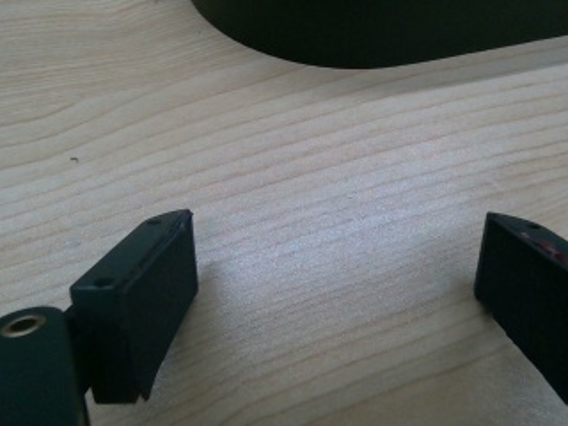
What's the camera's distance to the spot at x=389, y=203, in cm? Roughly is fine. Measured from the camera, the spot at x=389, y=203 is 12 centimetres away.
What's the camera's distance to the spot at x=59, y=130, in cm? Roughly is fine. Measured from the camera, the spot at x=59, y=130 is 13 centimetres away.
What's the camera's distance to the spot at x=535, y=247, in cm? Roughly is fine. Measured from the camera, the spot at x=535, y=247 is 7 centimetres away.
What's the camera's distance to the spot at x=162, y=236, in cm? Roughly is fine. Measured from the camera, the spot at x=162, y=236 is 8 centimetres away.
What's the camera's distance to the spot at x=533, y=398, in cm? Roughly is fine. Measured from the camera, the spot at x=533, y=398 is 9 centimetres away.
